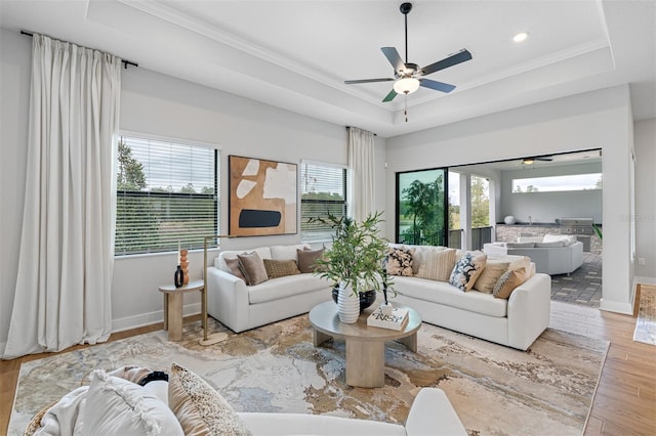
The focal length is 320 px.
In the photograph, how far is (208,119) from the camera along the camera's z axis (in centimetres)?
413

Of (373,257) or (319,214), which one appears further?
(319,214)

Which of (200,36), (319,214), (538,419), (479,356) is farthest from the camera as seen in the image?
(319,214)

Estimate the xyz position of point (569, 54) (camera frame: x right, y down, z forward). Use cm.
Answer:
(291, -197, 381)

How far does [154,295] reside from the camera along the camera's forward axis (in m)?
3.71

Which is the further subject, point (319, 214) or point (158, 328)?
point (319, 214)

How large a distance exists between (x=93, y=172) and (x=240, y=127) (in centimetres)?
187

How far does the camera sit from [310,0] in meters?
2.88

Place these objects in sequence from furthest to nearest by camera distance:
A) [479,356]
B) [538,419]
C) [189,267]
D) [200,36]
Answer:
1. [189,267]
2. [200,36]
3. [479,356]
4. [538,419]

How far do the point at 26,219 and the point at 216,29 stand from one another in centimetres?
261

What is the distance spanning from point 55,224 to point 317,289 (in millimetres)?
2828

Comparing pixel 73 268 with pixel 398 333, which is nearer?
pixel 398 333

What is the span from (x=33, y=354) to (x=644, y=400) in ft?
16.2

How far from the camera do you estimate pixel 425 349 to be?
296 cm

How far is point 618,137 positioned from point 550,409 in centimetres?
367

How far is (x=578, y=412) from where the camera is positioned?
206 cm

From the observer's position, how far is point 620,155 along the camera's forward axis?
3957 mm

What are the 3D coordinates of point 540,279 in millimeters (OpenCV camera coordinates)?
(2196, 640, 3262)

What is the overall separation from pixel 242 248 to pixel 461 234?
5.46 m

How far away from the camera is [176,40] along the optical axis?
125 inches

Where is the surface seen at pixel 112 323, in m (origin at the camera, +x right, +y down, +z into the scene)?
(-2.32, 1.14, 3.39)

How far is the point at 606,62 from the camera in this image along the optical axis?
11.8 ft

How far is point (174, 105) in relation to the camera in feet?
12.6
